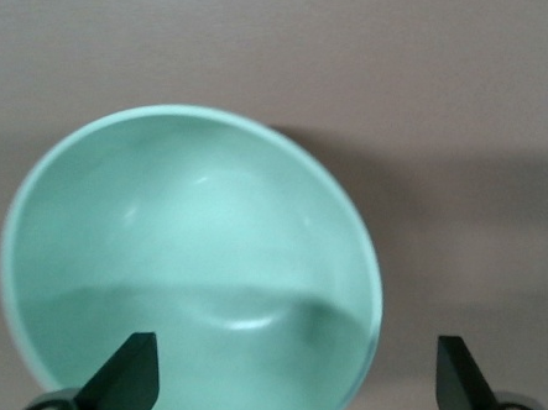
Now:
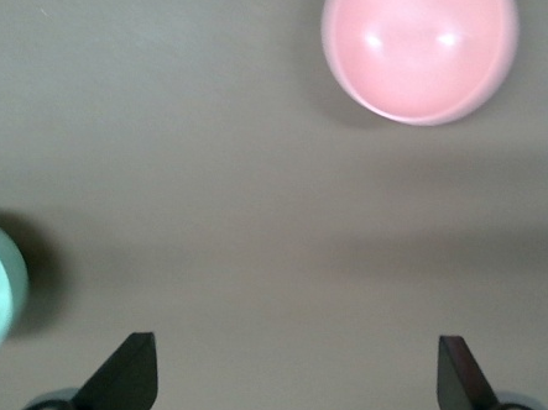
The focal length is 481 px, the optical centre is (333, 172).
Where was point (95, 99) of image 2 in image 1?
out of view
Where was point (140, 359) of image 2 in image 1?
on the gripper
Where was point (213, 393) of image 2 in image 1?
[1, 391]
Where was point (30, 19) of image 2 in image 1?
out of view
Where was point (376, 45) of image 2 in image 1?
out of view
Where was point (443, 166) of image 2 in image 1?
out of view
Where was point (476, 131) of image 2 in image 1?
out of view
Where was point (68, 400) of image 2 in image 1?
on the gripper
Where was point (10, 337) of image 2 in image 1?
out of view
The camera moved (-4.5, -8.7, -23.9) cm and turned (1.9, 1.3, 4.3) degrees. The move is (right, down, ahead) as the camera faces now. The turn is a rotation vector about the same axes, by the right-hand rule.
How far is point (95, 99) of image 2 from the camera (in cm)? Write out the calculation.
Match in image 1: out of view, so can't triangulate
Estimated depth ≈ 42.6 cm
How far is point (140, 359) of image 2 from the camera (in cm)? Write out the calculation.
Match in image 1: it moves with the camera, so can't triangulate
Estimated depth ≈ 13.7 cm
